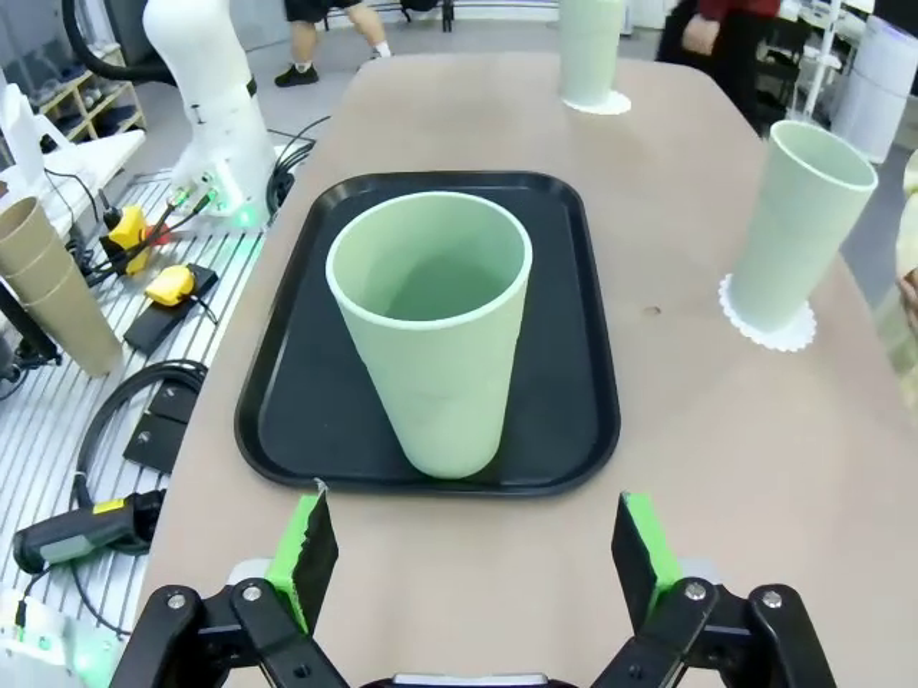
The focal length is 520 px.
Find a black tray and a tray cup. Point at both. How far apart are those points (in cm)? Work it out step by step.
Black tray: pixel (310, 416), depth ≈ 35.2 cm
Tray cup: pixel (428, 268), depth ≈ 26.8 cm
Gap in the image plane ≈ 12.4 cm
Depth gap = 35.2 - 26.8 = 8.4 cm
Straight-line distance = sqrt(gap in the image plane^2 + depth gap^2) = sqrt(12.4^2 + 8.4^2) = 15.0 cm
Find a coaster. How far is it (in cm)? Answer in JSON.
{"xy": [798, 336], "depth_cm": 37.3}
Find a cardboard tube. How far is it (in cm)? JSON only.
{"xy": [68, 314], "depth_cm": 48.9}
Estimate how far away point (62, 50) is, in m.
2.201
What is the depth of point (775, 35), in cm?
199.2
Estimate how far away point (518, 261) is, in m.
0.218
